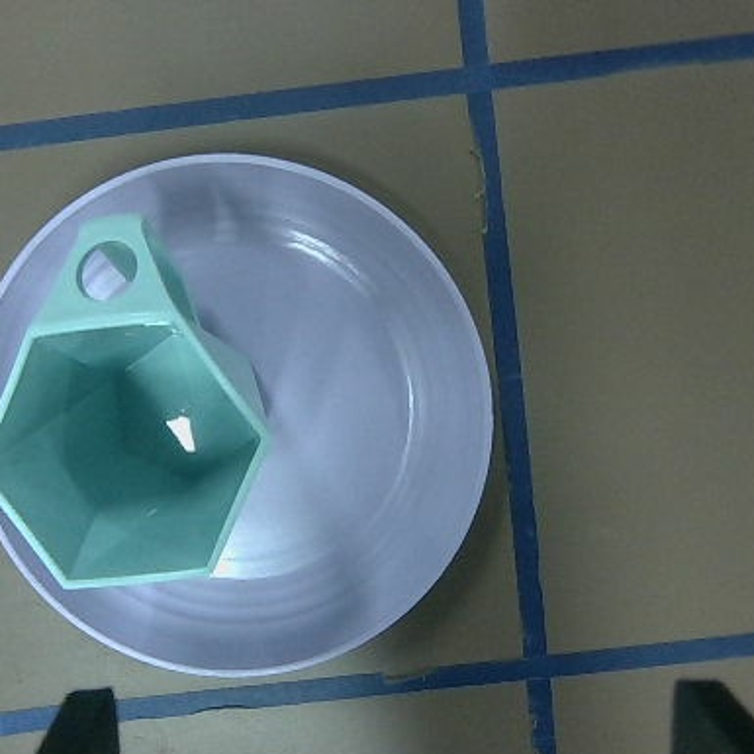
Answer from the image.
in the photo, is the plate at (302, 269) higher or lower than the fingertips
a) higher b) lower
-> a) higher
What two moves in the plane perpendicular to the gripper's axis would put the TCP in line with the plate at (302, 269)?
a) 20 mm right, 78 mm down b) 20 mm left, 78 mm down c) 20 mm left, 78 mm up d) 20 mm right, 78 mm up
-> c) 20 mm left, 78 mm up
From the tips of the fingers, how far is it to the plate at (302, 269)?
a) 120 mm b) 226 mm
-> b) 226 mm
